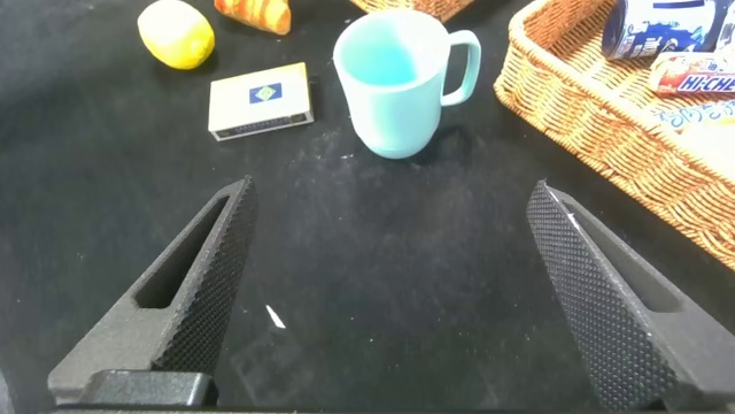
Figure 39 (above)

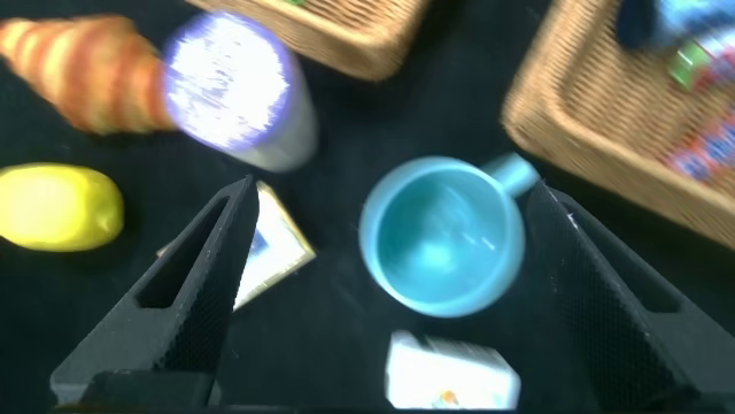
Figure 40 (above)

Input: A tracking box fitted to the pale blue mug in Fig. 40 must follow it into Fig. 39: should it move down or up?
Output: Up
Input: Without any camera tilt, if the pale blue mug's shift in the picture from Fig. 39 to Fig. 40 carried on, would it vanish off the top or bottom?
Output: Bottom
